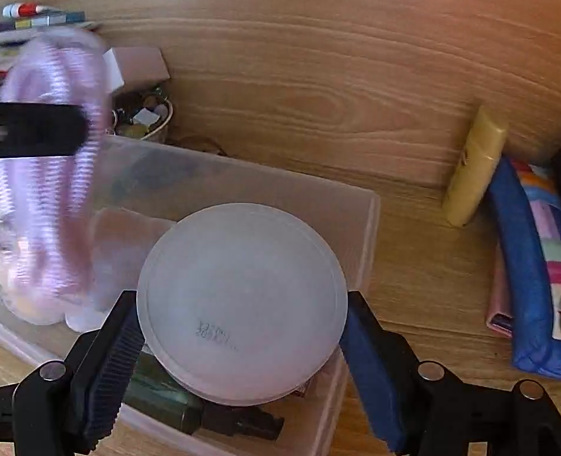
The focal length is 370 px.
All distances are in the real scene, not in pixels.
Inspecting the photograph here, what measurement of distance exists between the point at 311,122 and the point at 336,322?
240mm

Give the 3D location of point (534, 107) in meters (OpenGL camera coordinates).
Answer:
(0.222, 0.098, -0.245)

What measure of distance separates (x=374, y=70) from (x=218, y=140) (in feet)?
0.534

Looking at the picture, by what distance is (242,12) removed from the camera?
0.255 meters

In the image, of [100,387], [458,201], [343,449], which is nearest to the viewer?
[100,387]

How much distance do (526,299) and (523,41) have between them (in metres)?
0.194

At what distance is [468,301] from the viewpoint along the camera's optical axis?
0.241m

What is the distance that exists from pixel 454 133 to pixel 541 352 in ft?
0.650

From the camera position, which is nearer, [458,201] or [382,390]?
[382,390]

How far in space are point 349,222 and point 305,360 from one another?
0.127m

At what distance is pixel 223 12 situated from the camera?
258 mm

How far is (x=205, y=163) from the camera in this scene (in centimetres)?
22.4

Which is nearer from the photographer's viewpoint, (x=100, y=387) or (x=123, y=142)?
(x=100, y=387)

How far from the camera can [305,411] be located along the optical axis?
7.31 inches

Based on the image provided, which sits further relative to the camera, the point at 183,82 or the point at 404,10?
the point at 183,82

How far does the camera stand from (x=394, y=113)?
0.290m

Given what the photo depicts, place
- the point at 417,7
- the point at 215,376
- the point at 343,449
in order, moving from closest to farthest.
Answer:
the point at 215,376
the point at 343,449
the point at 417,7

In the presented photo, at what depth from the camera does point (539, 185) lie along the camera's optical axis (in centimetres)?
23.1

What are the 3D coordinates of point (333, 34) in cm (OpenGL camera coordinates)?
(4.4, 14.9, -25.5)

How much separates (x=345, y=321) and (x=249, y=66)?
0.249m

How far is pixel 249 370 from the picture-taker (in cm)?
9.9

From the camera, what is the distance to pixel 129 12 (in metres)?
0.267

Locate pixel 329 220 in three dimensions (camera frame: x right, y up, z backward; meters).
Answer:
(0.030, 0.005, -0.223)
